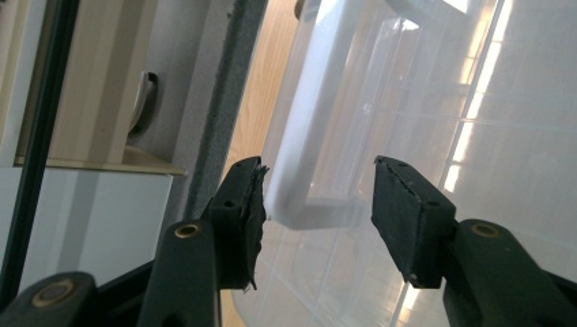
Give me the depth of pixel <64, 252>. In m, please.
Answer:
About 1.180 m from the camera.
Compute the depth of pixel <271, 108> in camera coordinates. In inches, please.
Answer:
Its depth is about 17.9 in.
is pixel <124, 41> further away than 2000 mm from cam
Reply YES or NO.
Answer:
NO
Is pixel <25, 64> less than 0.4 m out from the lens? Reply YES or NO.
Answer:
NO
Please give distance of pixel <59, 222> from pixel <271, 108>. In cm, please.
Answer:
Just about 115.5 cm.
